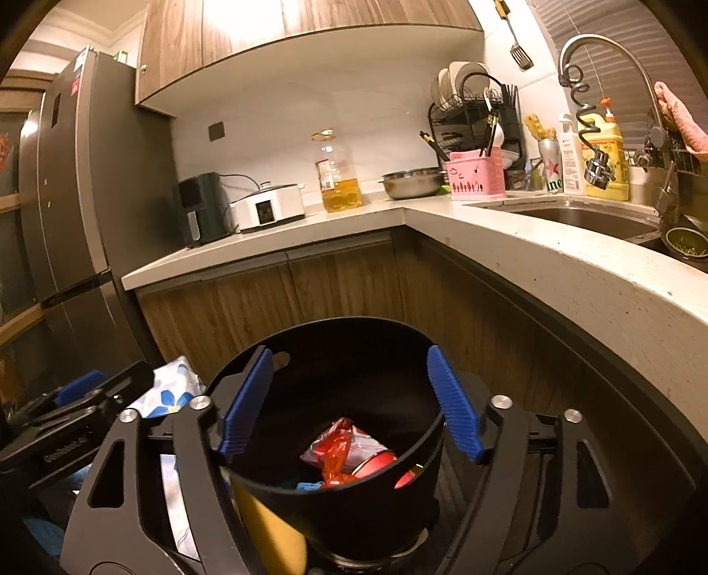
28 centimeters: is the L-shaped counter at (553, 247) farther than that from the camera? No
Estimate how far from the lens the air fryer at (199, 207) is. 97.9 centimeters
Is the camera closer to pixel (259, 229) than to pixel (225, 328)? No
